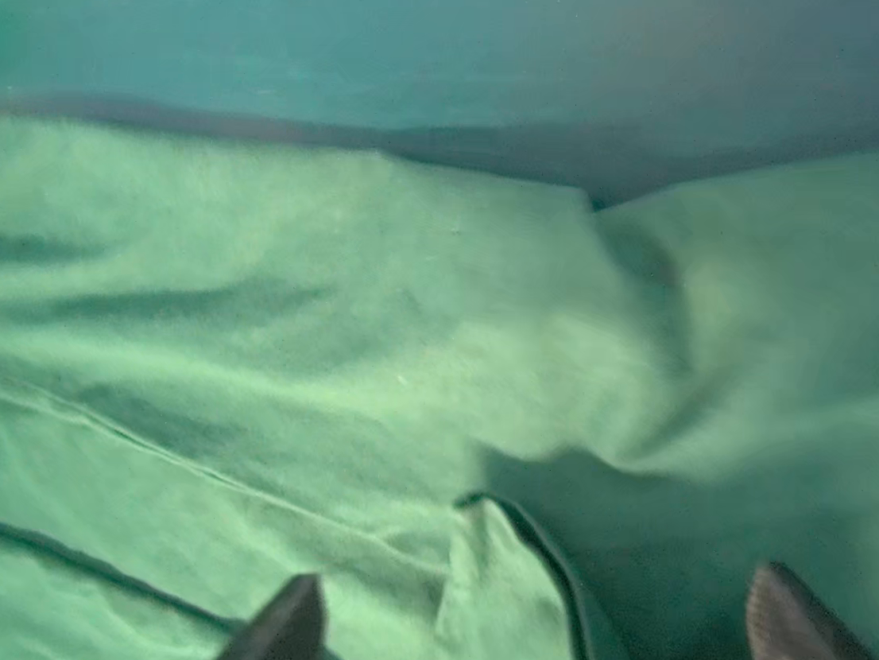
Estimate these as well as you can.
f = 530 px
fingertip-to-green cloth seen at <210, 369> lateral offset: left 10.6 centimeters
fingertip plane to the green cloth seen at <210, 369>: 9.7 centimeters
